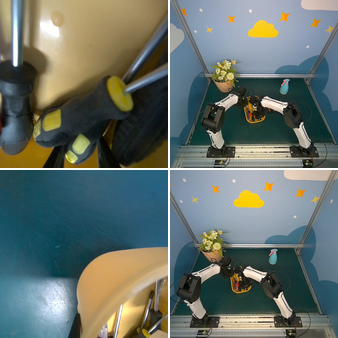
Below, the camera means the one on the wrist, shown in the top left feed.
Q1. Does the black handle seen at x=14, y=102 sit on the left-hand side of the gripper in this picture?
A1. Yes.

